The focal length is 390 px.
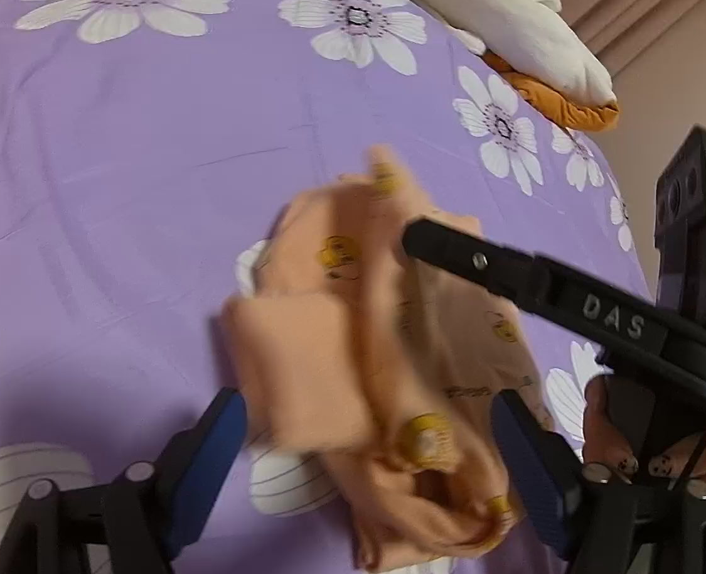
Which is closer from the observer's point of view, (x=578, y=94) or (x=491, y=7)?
(x=491, y=7)

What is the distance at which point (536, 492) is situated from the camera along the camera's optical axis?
0.071m

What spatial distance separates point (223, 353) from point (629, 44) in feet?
6.298

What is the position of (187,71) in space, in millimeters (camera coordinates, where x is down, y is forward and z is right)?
(-176, 260, -137)

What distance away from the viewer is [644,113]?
3.813ft

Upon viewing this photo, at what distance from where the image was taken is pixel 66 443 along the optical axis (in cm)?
11.2

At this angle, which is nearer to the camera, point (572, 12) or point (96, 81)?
point (96, 81)

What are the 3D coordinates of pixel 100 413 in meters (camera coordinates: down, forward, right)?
(0.051, 0.127, -0.104)

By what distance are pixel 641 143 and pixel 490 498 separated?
167.6 cm

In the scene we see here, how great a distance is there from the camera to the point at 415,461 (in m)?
0.137

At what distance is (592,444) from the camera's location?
12.5cm

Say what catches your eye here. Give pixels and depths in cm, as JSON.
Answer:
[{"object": "purple flowered bedspread", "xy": [122, 147], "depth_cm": 19.4}, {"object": "small peach garment", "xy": [366, 361], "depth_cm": 16.4}]

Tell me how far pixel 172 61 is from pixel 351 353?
28.0 centimetres

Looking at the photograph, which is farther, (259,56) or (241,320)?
(259,56)

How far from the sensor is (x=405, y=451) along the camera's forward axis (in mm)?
140

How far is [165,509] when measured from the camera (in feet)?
0.212

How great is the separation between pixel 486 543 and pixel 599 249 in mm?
702

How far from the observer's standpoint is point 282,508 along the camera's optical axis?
0.149m
